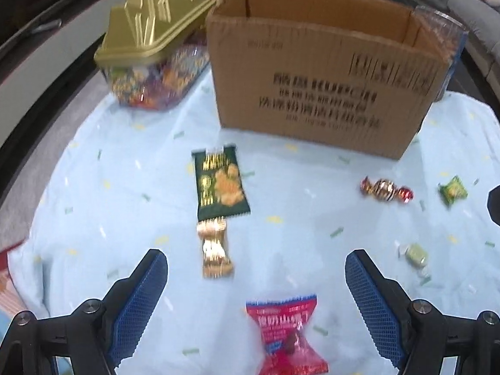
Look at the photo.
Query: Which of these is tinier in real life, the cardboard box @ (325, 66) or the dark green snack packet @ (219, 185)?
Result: The dark green snack packet.
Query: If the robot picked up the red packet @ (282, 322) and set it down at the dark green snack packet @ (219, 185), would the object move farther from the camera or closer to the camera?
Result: Farther.
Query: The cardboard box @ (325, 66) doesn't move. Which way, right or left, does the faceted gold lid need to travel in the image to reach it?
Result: Right.
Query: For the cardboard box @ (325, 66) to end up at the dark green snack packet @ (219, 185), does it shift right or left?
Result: Left.
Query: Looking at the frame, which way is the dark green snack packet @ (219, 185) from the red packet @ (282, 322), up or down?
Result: Up.
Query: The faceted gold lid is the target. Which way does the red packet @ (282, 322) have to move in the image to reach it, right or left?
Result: Left.
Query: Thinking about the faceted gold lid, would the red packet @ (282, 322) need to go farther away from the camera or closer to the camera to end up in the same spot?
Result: Farther.
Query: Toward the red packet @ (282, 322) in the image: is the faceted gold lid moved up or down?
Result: Down.
